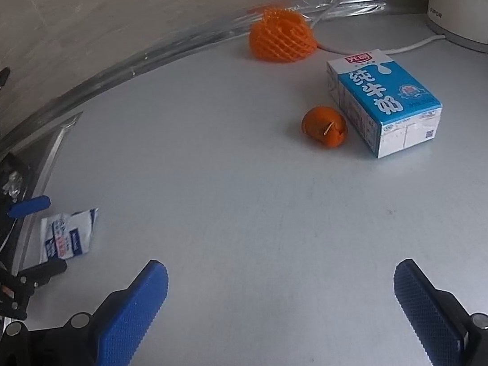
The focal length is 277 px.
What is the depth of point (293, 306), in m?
0.172
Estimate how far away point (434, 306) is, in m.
0.073
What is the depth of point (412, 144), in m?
0.219
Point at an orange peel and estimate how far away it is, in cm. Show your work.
Pixel: (323, 126)
Edge pixels: (305, 113), (345, 137)
Size in pixels = sqrt((345 - 305)**2 + (137 - 113)**2) = 47 px
True size ~ 4.0 cm
Depth = focal length * true size / size in pixels = 277 * 4.0 / 47 = 23.6 cm
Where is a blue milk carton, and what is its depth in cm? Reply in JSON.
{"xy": [386, 100], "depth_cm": 20.2}
